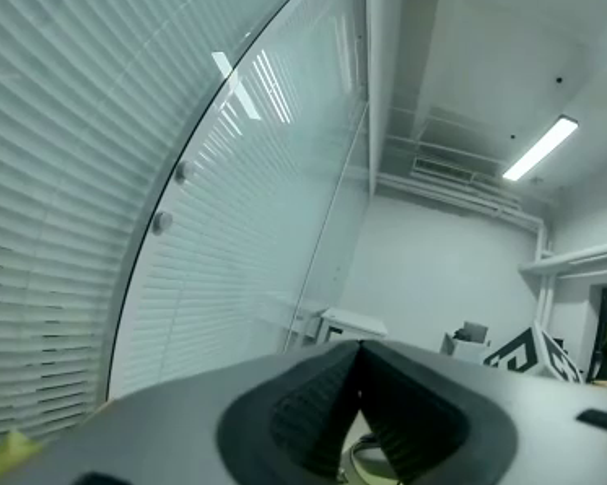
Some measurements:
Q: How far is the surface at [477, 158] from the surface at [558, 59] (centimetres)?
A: 184.4 cm.
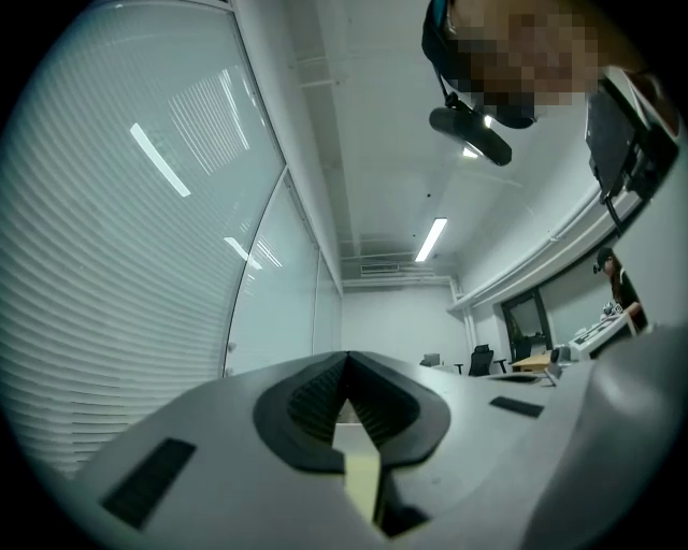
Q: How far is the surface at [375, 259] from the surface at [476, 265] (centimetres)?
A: 226.8 cm.
